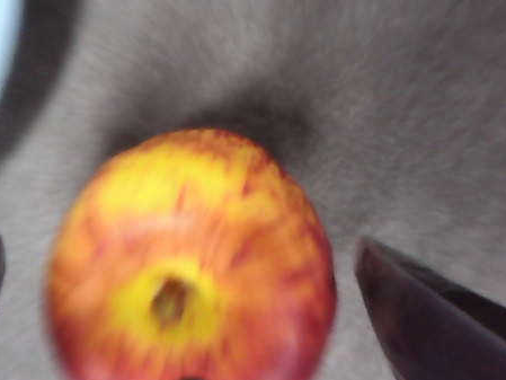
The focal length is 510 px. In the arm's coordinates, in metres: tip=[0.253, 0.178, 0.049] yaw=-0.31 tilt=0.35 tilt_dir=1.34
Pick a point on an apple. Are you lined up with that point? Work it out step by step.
Apple: pixel (191, 266)
Spot straight below the gripper: (183, 249)
Gap right in the image ~ 0.003 m
Gap up in the image ~ 0.002 m
Image right, in the arm's axes = (cos(yaw), sin(yaw)) = (cos(-0.31), sin(-0.31)) = (0.952, -0.305)
Image up, in the arm's axes = (-sin(yaw), cos(yaw)) = (0.305, 0.952)
Move = gap right * image right + gap up * image up = 0.003 * (0.952, -0.305) + 0.002 * (0.305, 0.952) = (0.003, 0.001) m
New position = tip + move = (0.253, 0.178) + (0.003, 0.001) = (0.256, 0.179) m
Length of the move = sqrt(0.003**2 + 0.001**2) = 0.003 m
Lined up (within 0.02 m)? 0.003 < 0.02, so yes
